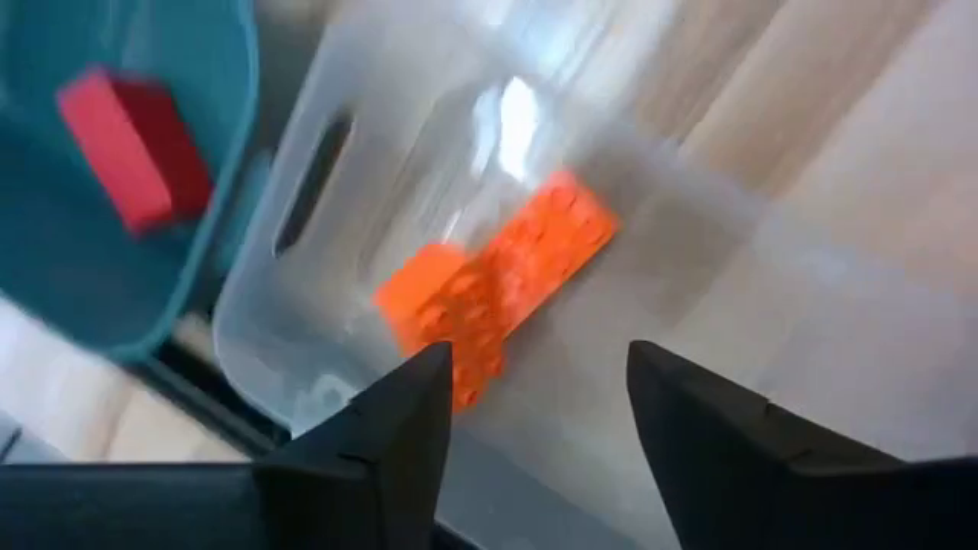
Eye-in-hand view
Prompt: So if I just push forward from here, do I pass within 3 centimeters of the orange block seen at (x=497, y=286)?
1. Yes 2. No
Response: 1

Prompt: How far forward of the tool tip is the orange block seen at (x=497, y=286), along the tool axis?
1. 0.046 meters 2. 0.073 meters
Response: 2

